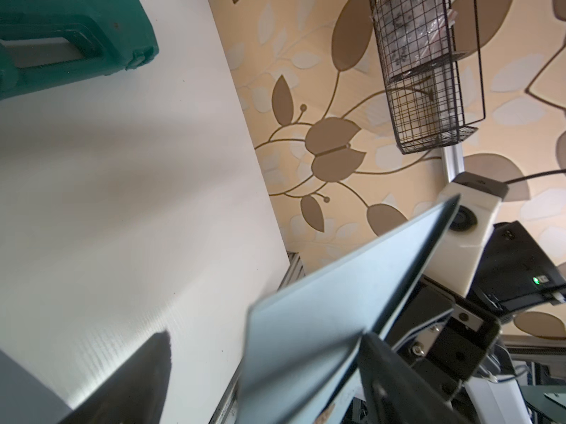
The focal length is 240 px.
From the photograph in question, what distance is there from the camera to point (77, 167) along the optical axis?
22.5 cm

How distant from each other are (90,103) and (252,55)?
455mm

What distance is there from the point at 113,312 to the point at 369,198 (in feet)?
1.859

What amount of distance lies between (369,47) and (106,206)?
0.564 meters

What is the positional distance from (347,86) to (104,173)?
0.514 meters

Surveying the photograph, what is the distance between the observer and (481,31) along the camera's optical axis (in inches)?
18.02

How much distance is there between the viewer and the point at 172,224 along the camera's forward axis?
1.050 feet

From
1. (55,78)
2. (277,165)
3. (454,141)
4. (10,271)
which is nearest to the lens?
(10,271)

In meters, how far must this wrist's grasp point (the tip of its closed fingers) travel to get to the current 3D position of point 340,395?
0.055

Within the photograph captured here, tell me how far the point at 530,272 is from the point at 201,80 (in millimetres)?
516

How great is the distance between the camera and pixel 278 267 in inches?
23.26

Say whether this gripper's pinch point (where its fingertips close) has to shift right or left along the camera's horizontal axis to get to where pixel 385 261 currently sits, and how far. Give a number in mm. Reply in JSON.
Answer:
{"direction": "right", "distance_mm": 41}

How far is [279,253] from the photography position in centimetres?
61.5

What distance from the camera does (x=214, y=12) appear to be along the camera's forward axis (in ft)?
1.918

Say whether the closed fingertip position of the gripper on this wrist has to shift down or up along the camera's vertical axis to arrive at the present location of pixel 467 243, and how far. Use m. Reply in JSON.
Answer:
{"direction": "up", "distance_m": 0.029}

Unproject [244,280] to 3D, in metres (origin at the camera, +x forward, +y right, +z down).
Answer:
(0.454, -0.075, 0.124)

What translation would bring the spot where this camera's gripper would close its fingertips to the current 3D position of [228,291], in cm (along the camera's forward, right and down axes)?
(31.1, -8.9, 8.0)

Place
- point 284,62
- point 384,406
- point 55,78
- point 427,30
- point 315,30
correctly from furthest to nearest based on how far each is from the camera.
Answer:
point 284,62 → point 315,30 → point 427,30 → point 55,78 → point 384,406

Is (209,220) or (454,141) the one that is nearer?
(209,220)

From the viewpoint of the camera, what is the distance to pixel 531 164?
0.502 m

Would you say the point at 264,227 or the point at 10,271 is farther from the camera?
the point at 264,227

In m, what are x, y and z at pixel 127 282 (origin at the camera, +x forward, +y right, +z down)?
(0.251, -0.174, 0.074)

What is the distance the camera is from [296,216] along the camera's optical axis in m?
0.700

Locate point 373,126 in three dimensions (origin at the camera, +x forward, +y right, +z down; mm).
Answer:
(563, 206, -185)

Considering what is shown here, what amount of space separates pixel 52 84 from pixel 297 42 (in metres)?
0.507

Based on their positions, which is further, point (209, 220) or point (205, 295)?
point (209, 220)

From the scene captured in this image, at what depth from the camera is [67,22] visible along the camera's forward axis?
200 mm
